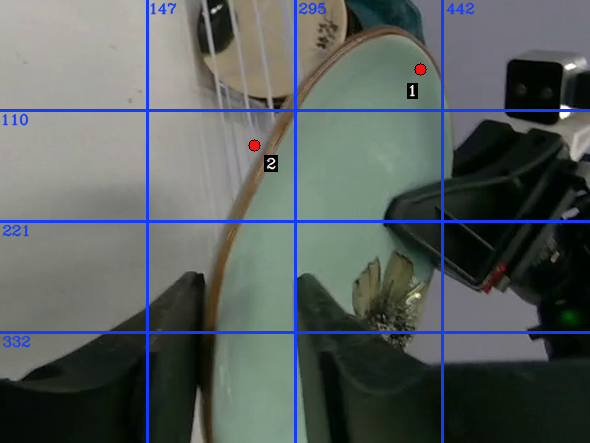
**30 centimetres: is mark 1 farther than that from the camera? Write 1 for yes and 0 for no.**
0

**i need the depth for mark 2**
The range from the camera to mark 2 is 58.2 centimetres.

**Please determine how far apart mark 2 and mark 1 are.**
A string stretched from mark 2 to mark 1 would measure 39.0 centimetres.

